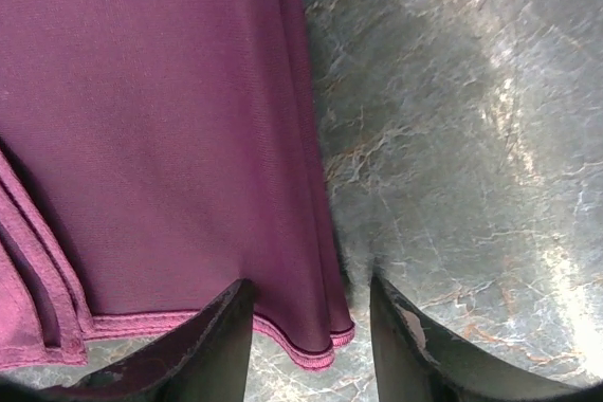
Question: right shift needed to reach the cloth seen at (91, 170)? Answer yes or no.
Answer: No.

Question: How far should the end effector advance along its axis to be level with the cloth seen at (91, 170)?
Answer: 1.8 cm.

